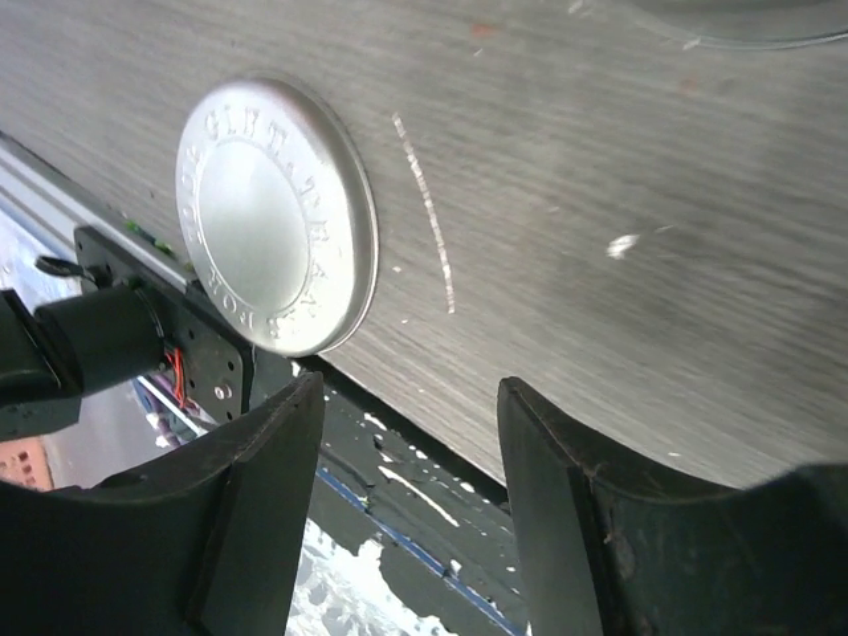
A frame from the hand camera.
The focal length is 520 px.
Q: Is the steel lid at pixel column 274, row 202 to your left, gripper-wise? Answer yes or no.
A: Yes
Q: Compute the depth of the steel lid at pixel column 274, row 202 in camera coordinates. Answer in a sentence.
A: It's roughly 9.1 inches from the lens.
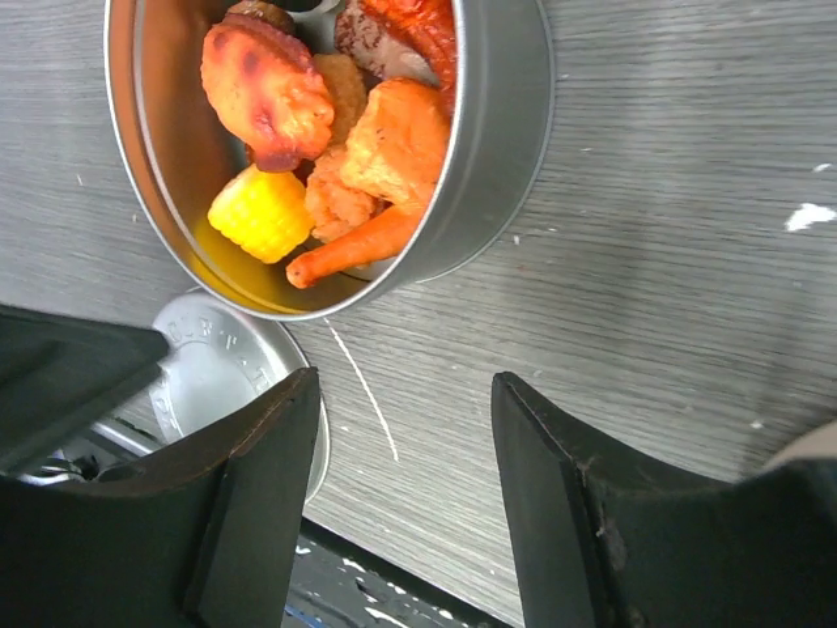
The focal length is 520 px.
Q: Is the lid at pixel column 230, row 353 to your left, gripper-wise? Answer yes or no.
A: Yes
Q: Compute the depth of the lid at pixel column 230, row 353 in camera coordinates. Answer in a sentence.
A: It's roughly 10.2 inches from the lens.
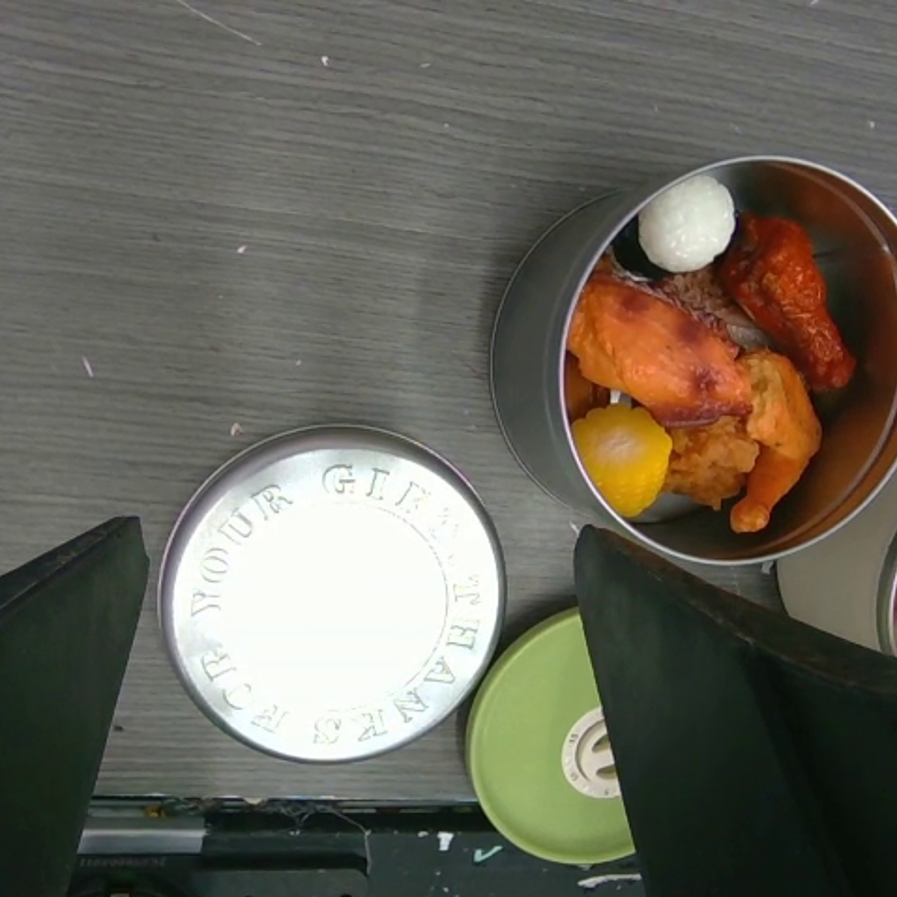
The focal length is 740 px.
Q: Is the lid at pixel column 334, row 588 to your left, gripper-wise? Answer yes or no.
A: Yes
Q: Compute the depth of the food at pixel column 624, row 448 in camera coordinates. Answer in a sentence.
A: It's roughly 10.0 inches from the lens.
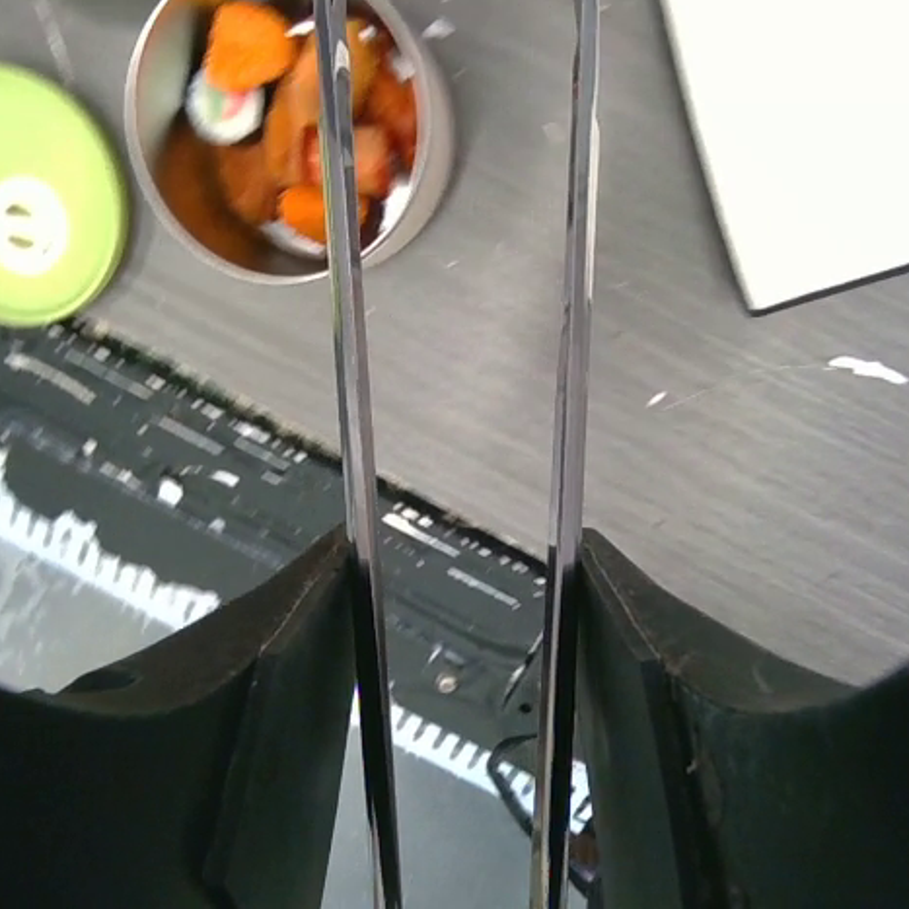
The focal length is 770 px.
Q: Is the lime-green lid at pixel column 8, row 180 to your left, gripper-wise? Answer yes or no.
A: Yes
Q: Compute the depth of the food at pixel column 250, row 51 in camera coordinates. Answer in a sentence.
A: It's roughly 11.2 inches from the lens.
